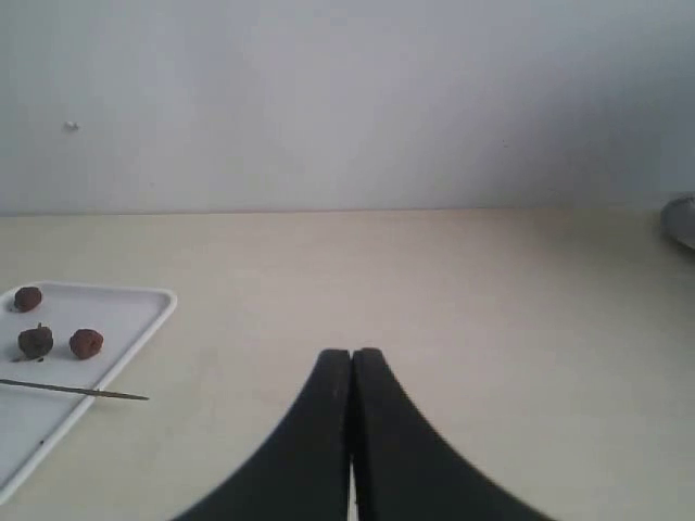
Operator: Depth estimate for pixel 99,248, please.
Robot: 648 mm
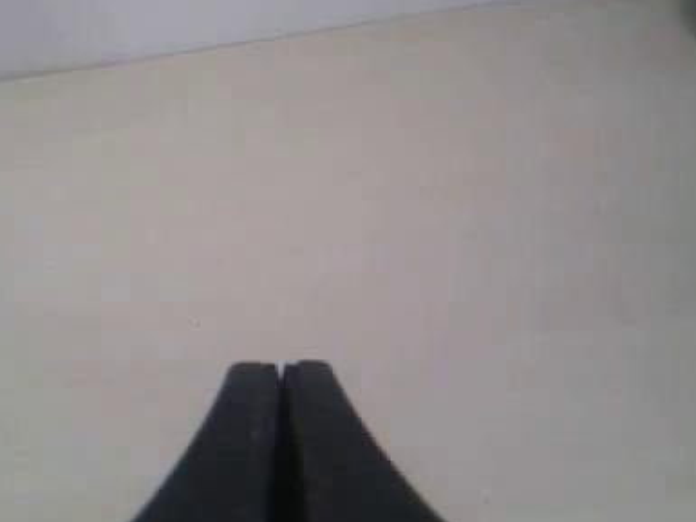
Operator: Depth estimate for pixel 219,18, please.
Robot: 655 mm
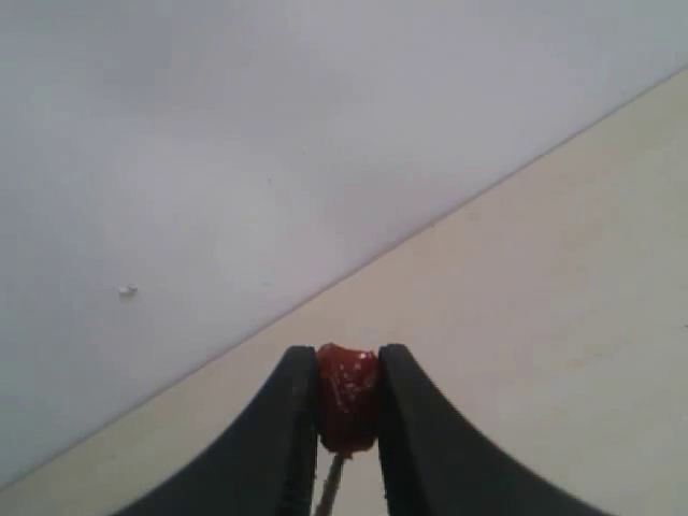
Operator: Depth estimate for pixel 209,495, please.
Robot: 65 mm
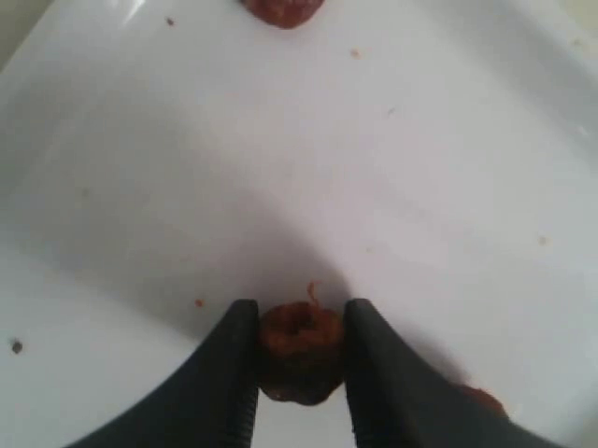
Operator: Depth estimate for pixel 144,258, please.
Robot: 127 mm
